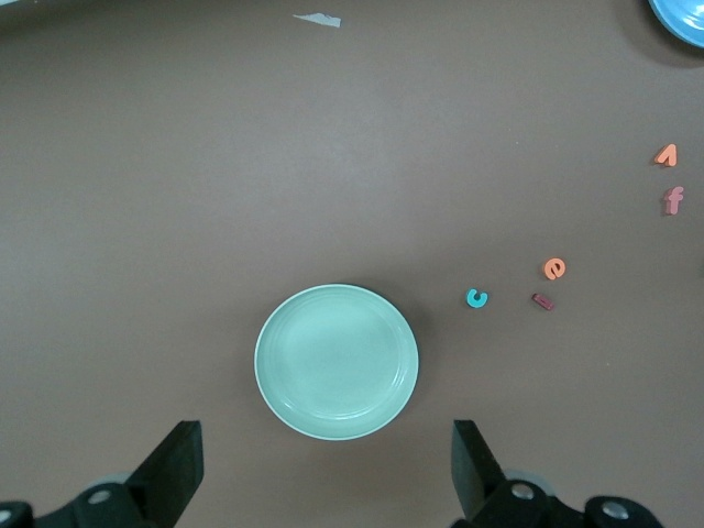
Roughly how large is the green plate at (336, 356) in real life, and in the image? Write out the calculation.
Actual size ~ 19.6 cm
Edge pixels: (254, 361), (417, 361)
Size in the image = 417 - 254 = 163 px
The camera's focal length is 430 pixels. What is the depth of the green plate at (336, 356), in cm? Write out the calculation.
Distance = focal length * actual size / size in the image = 430 * 19.6 / 163 = 51.7 cm
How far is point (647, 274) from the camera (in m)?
0.526
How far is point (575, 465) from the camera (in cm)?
55.9
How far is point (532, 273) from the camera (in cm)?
52.5
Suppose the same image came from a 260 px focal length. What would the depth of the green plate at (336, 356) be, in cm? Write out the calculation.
Distance = focal length * actual size / size in the image = 260 * 19.6 / 163 = 31.3 cm
